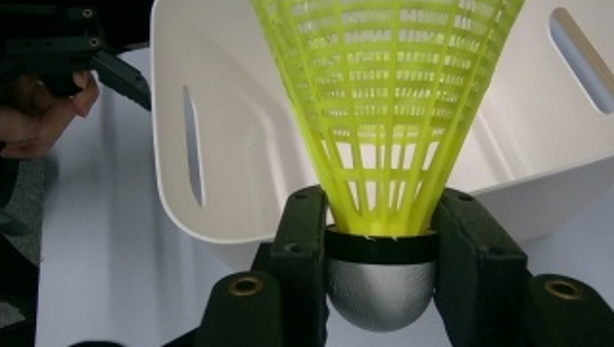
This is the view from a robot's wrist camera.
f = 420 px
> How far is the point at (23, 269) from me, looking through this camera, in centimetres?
47.6 centimetres.
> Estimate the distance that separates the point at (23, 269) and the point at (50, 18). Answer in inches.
13.2 inches.
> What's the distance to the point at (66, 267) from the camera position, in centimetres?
33.3 centimetres.
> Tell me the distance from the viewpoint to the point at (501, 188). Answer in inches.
6.7 inches.
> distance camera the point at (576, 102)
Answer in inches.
10.5 inches.
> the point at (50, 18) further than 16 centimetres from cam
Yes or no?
Yes.
